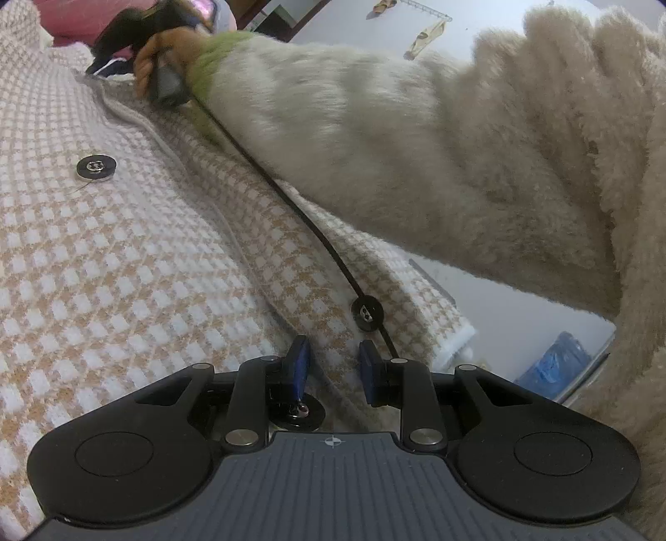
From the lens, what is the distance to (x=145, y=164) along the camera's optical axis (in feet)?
0.619

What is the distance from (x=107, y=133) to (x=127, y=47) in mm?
163

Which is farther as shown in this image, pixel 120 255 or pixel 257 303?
pixel 257 303

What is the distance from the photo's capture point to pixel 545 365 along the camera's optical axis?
3.631 feet

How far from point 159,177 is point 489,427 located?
230mm

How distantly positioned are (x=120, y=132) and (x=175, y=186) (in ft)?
0.279

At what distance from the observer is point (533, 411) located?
2.45 inches

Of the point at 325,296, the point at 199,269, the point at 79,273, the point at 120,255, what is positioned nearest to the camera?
the point at 79,273

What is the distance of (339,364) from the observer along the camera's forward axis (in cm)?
15.4

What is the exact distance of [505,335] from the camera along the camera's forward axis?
129.8 centimetres

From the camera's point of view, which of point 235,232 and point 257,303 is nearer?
point 257,303

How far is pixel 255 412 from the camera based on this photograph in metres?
0.071

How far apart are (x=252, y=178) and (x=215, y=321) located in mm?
116

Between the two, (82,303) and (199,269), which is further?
(199,269)

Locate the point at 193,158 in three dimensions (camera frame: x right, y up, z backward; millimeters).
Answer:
(-114, 94, -224)

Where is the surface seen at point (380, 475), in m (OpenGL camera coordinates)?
(0.009, -0.039, -0.051)

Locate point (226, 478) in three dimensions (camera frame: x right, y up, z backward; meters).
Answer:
(-0.020, -0.039, -0.048)

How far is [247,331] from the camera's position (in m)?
0.143

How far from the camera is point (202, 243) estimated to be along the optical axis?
0.543 ft

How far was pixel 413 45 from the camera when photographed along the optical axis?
1365mm

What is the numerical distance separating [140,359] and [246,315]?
68 mm

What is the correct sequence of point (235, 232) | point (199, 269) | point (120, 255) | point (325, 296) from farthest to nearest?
point (235, 232) > point (325, 296) > point (199, 269) > point (120, 255)

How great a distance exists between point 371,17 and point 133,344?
2.127 metres
